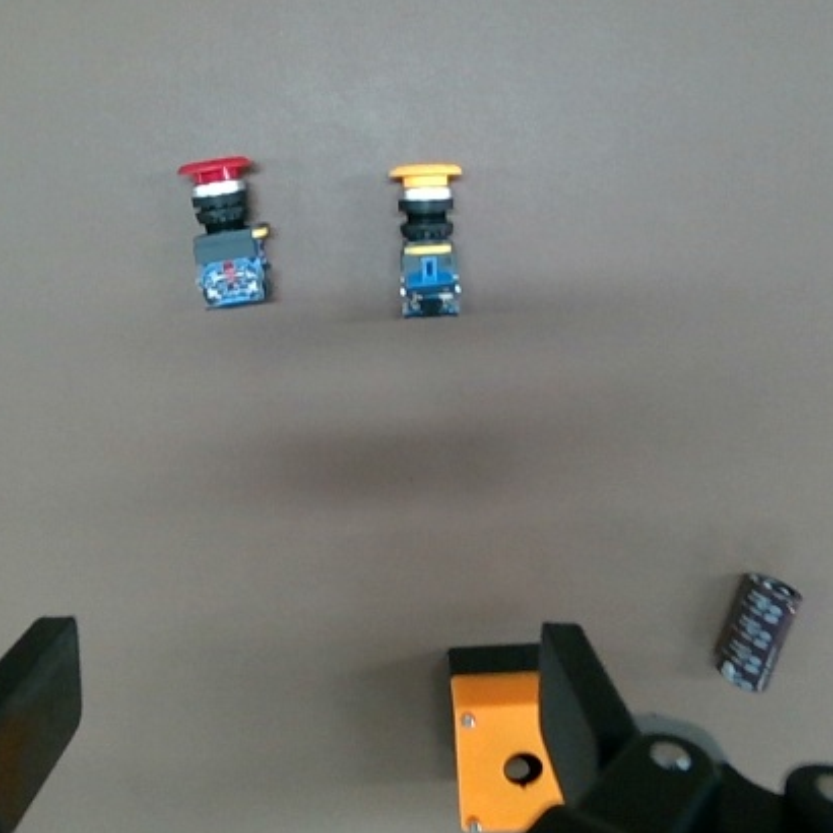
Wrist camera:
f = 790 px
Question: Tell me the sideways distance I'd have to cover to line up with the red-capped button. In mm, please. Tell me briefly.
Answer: Maybe 61 mm to the left.

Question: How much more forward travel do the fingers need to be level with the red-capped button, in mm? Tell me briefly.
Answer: Estimated 262 mm.

